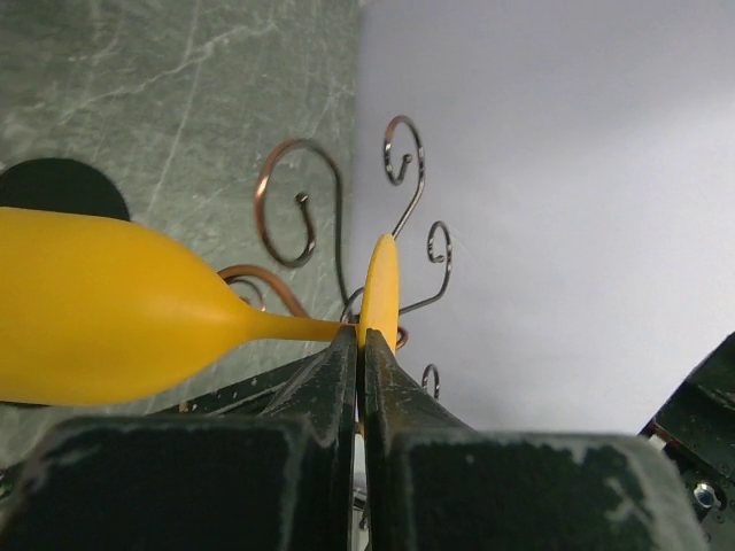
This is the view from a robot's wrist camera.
Is it the case that the surface at x=176, y=460 is closer to the camera than the surface at x=204, y=91?
A) No
B) Yes
B
Can you tell me whether the surface at x=293, y=218 or the surface at x=456, y=255 is closer to the camera?
A) the surface at x=456, y=255
B) the surface at x=293, y=218
B
What is the distance between the camera and the surface at x=66, y=47?
A) 0.193 m
B) 0.399 m
B
how far away is the surface at x=712, y=140 from the surface at x=204, y=91
A) 0.722 m
B) 0.411 m
A
Please give distance of the surface at x=456, y=255 from the surface at x=293, y=218.
A) 0.555 m
B) 0.979 m
C) 0.315 m
D) 1.725 m
C
the surface at x=712, y=140 or the surface at x=59, y=293 nearer to camera
A) the surface at x=59, y=293
B) the surface at x=712, y=140
A
